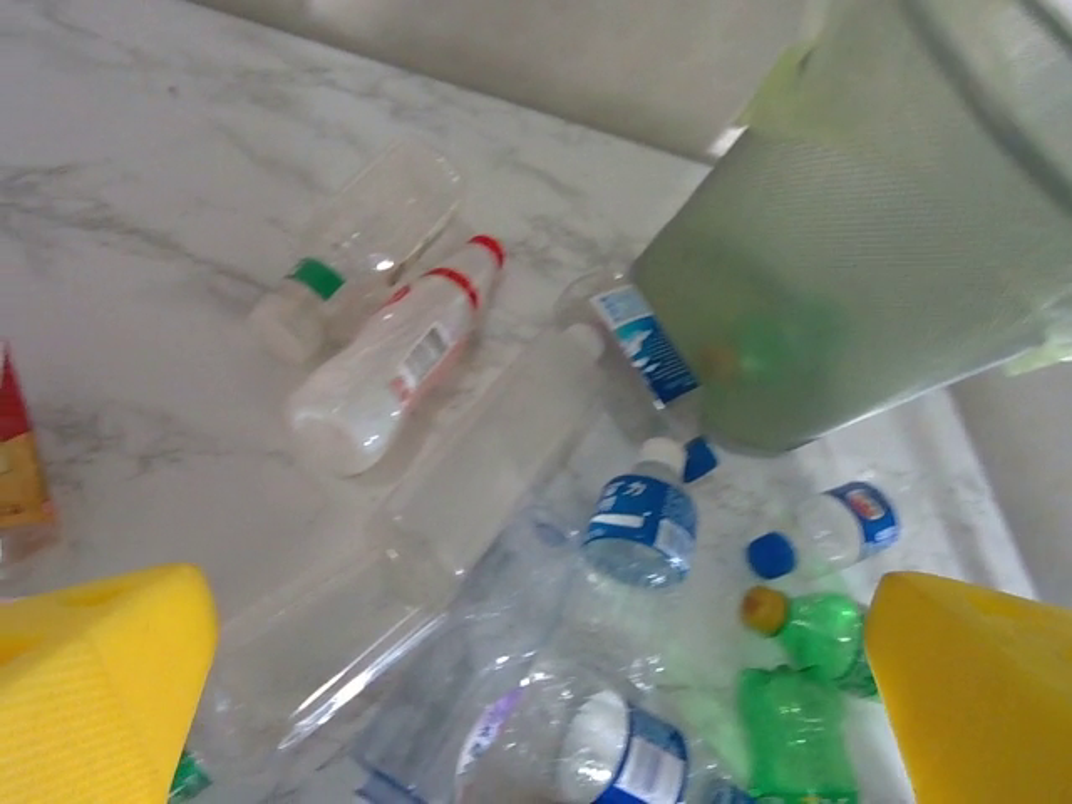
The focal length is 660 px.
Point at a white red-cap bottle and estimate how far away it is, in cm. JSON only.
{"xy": [352, 406], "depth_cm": 32.9}
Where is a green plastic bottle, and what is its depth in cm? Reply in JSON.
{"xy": [791, 712], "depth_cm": 38.6}
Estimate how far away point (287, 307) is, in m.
0.358
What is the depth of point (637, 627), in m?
0.416
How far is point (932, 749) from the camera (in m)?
0.083
